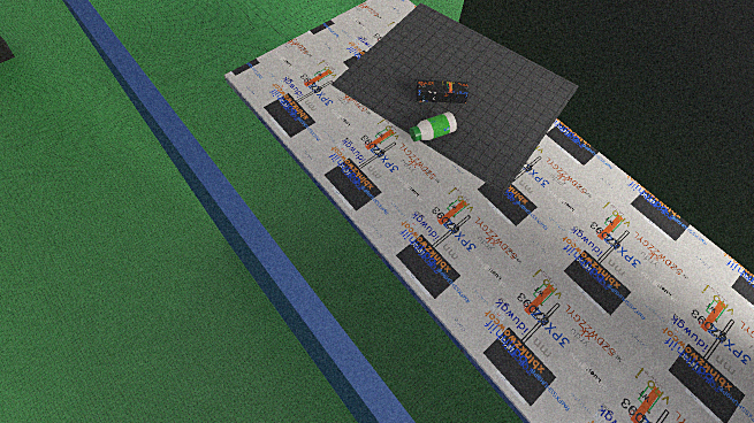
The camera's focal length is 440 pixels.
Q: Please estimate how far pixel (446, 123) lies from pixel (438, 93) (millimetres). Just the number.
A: 88
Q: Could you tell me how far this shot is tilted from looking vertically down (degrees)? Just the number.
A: 25
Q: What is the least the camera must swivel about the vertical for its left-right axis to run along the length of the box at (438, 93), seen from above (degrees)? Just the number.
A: 1
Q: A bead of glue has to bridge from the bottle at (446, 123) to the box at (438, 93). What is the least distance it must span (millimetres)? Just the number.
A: 48
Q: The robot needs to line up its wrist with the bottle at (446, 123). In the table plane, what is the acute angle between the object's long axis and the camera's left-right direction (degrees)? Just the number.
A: 24
